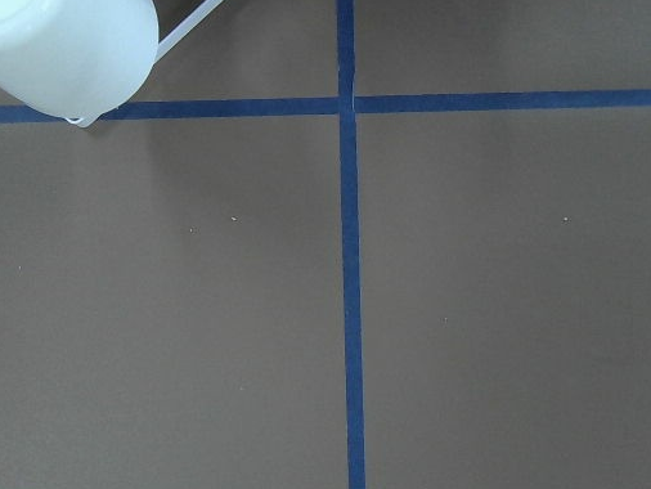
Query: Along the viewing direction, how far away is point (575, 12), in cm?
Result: Approx. 34.7 centimetres
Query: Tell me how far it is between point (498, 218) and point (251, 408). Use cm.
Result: Approx. 18.2 centimetres
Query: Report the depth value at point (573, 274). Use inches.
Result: Approx. 14.0 inches
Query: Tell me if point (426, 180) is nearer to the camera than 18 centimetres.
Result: No
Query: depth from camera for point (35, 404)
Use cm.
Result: Approx. 34.3 centimetres
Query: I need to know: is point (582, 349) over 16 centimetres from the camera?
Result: Yes
